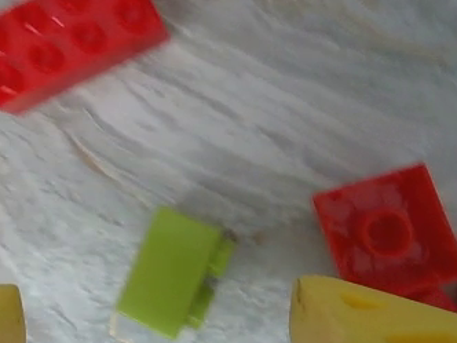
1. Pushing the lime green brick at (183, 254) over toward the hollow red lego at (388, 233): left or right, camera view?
Right.
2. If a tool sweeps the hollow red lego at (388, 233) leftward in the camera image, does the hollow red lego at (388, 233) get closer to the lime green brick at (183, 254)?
Yes.
